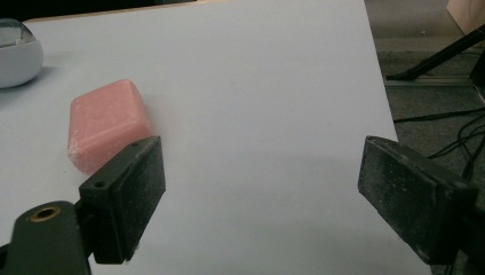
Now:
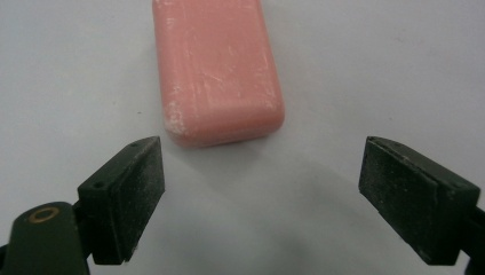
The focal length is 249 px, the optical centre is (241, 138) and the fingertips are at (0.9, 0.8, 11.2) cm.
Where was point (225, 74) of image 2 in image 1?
[106, 116]
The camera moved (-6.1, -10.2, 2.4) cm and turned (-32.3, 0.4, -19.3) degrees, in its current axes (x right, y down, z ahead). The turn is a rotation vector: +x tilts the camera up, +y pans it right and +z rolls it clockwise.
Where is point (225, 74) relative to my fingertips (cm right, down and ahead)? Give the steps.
Match in image 1: (106, 116)
Lens distortion: small
Corrected for the turn = (106, 116) rotated by (32.3, -0.4, 19.3) degrees = (108, -117)
Shift in y = -117 − 74 = -191 px
Pixels from centre = -117 − 138 = -255 px
Depth = (focal length × move down − pixels from centre × move ahead) ÷ shift = (249 × (-10.2) − (-255) × 2.4) ÷ (-191) = (-2539.8 − (-612)) ÷ (-191) = -1927.8 ÷ (-191) = 10.1 cm
Right of the camera = (x − centre x) × depth ÷ focal length = (225 − 241) × 10.1 ÷ 249 = -0.6 cm
Down from the camera = (y − centre y) × depth ÷ focal length = (74 − 138) × 10.1 ÷ 249 = -2.6 cm
Offset = (right, down, depth) − fingertips = (-0.6, -2.6, 10.1) − (0.9, 0.8, 11.2) = (-1.5, -3.4, -1.1) cm
Between the fingers? no
